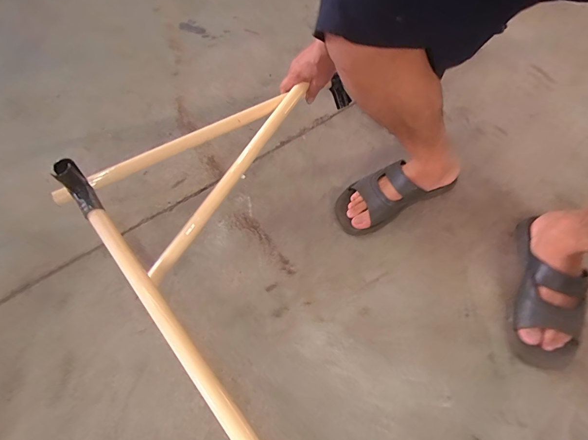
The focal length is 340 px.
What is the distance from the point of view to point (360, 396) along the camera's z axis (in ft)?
1.821

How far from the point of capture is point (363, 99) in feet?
1.574

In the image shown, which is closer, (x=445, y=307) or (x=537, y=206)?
(x=445, y=307)

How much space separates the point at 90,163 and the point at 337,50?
2.087ft

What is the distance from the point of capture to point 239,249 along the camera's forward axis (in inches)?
27.47

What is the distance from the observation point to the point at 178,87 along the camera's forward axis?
89.3cm

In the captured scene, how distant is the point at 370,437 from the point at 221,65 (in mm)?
929

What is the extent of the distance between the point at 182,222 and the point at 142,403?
1.109 feet

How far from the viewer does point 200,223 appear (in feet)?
2.022

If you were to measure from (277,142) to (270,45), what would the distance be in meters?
0.391

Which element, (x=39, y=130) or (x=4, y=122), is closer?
(x=4, y=122)

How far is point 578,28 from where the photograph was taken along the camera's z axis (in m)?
0.997

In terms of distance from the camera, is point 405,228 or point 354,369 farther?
point 405,228

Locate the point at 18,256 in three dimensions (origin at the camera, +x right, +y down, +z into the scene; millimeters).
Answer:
(-584, 77, 701)

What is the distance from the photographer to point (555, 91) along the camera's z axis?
0.926 m

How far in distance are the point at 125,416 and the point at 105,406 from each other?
0.130 ft

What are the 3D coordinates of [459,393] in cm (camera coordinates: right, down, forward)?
(26.5, 27.6, 55.5)

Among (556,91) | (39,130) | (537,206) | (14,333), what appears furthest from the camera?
(39,130)

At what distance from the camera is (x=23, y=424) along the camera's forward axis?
1.822 feet

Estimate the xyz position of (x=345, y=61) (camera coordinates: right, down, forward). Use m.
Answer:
(0.062, -0.194, 0.405)

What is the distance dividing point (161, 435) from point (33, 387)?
0.820ft

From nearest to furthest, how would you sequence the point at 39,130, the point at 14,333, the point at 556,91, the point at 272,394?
the point at 272,394, the point at 14,333, the point at 556,91, the point at 39,130

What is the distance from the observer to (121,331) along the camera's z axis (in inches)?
24.40
